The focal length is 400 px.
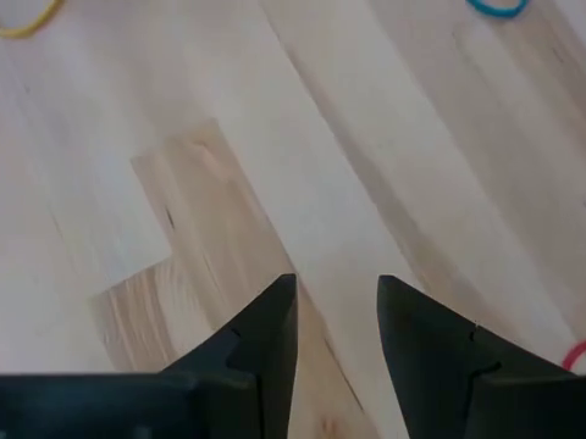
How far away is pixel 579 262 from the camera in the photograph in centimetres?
16.6

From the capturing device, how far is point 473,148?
0.576 ft

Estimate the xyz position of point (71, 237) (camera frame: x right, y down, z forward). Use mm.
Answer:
(-98, 8, 176)

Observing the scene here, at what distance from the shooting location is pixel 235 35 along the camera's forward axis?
7.40 inches

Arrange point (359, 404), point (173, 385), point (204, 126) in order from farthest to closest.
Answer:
point (204, 126) > point (359, 404) > point (173, 385)

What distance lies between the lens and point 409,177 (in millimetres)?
175

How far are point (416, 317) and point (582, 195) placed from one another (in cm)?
14.2

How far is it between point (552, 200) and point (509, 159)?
0.026 meters

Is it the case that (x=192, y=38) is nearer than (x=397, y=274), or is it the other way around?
(x=397, y=274)

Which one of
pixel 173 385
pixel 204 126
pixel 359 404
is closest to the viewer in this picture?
pixel 173 385

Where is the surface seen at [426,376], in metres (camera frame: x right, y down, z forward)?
(0.025, 0.029, 0.073)

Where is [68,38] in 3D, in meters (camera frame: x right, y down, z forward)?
(-0.107, -0.087, 0.191)

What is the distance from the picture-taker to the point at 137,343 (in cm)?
16.8

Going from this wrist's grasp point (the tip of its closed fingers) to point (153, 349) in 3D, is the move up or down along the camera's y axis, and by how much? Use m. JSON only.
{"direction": "down", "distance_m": 0.035}

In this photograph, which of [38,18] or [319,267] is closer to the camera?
[319,267]

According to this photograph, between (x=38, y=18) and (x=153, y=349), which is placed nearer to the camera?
(x=153, y=349)

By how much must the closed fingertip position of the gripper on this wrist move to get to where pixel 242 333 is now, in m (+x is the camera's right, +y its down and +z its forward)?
(-0.022, 0.000, -0.038)

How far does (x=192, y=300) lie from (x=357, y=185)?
0.286 ft

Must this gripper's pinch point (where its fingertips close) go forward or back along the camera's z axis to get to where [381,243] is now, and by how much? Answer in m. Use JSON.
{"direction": "forward", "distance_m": 0.062}

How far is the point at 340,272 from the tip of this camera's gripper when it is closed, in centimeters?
6.1

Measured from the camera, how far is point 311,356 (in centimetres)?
16.5

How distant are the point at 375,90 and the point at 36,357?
7.45 inches

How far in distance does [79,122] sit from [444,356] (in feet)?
0.606

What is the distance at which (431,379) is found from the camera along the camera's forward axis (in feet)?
0.231

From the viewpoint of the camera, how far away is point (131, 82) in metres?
0.186

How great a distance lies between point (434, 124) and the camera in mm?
178

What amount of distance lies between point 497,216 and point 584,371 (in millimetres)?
73
